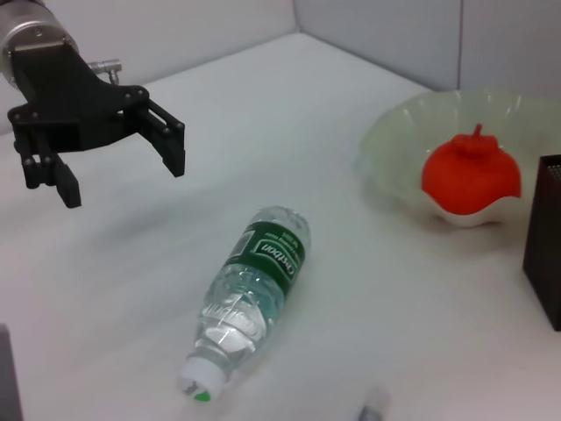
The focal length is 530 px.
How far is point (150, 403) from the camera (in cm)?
40.4
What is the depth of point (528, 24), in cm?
56.3
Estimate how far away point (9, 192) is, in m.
0.690
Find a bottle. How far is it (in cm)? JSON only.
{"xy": [250, 288], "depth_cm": 40.4}
